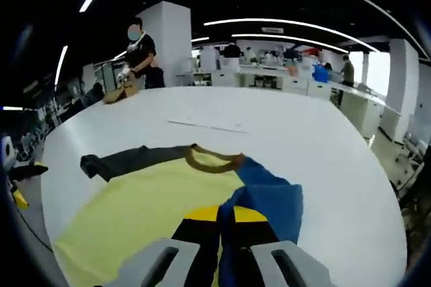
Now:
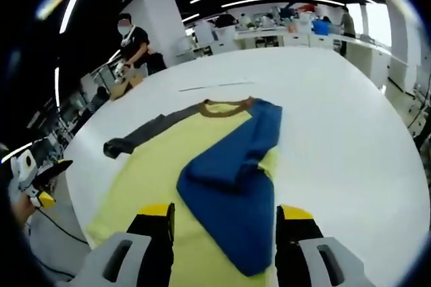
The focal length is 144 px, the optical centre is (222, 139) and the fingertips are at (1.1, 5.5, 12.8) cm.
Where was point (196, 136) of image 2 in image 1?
[178, 187]
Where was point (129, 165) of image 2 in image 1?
[103, 194]
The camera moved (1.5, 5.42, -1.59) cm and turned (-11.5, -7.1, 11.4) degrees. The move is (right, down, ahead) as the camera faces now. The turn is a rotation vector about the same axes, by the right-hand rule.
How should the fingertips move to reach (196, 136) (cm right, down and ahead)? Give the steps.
Match in image 1: (178, 187)
Lens distortion: too large to triangulate
Depth: about 27.9 cm
Right of the camera = (x - centre x) * depth / focal length = (196 - 222) * 27.9 / 144 = -5.0 cm
Down from the camera = (y - centre y) * depth / focal length = (136 - 139) * 27.9 / 144 = -0.6 cm
From the fingertips = (right, down, depth) - fingertips = (-5.0, -0.6, 27.9) - (1.1, 5.5, 12.8) = (-6.1, -6.1, 15.1) cm
If I closed now, would that point be between the fingertips? no
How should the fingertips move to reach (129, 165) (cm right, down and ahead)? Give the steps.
Match in image 1: (103, 194)
Lens distortion: too large to triangulate
Depth: about 27.5 cm
Right of the camera: about -21.5 cm
Down from the camera: about 5.9 cm
From the fingertips = (right, down, depth) - fingertips = (-21.5, 5.9, 27.5) - (1.1, 5.5, 12.8) = (-22.6, 0.4, 14.7) cm
If I closed now, would that point be between the fingertips? no
